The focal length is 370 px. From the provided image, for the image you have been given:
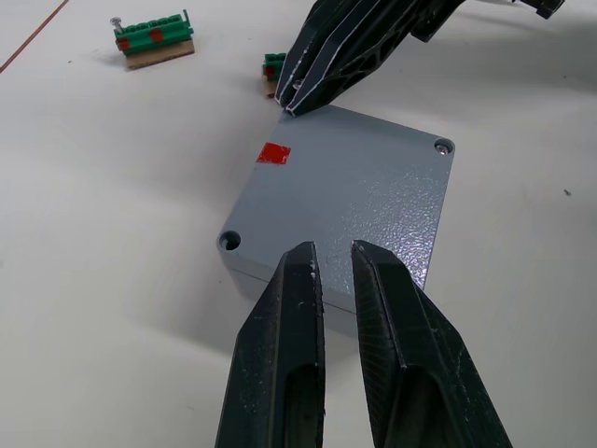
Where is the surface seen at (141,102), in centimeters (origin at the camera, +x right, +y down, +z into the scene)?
(-10.5, -7.8, 23.6)

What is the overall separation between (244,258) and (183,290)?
0.224 ft

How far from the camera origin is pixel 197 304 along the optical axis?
0.572 ft

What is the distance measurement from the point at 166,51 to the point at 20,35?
117 mm

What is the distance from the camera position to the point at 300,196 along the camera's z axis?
0.138 metres

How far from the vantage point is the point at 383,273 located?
2.99 inches

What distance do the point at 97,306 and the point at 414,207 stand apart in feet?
0.504

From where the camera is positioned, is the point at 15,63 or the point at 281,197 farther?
the point at 15,63

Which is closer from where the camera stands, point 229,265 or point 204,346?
point 229,265

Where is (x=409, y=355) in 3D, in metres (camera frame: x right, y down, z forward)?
(0.018, 0.022, 0.059)

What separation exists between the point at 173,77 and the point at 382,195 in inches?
7.22

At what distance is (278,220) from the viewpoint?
0.436 feet

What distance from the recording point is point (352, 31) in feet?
0.447

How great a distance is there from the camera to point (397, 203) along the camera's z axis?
13.3 centimetres

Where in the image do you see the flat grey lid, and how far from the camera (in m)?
(345, 201), 0.134 m

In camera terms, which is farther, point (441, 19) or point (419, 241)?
point (441, 19)

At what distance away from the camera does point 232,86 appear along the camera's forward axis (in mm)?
243

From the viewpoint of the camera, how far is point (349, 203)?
0.134 meters
